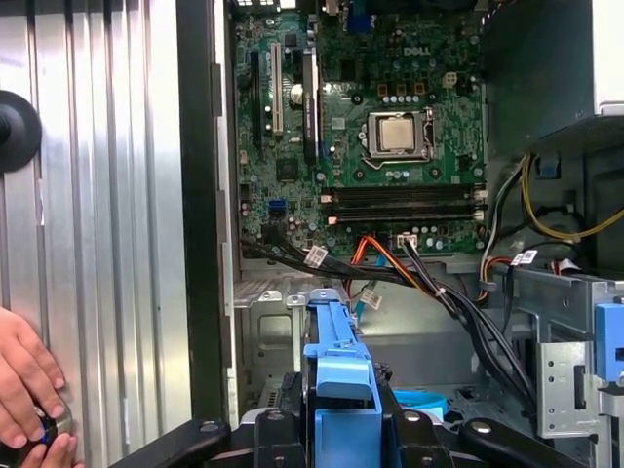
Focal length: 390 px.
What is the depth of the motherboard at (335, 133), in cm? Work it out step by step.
Actual size ≈ 24.4 cm
Opposite edges: (237, 135), (483, 131)
Size in the image = √((483 - 237)² + (135 - 131)²) = 246 px
Depth = focal length × actual size / size in the image = 390 × 24.4 / 246 = 38.7 cm
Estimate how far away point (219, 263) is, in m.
0.229
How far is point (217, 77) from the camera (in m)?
0.229
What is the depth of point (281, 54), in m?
0.377
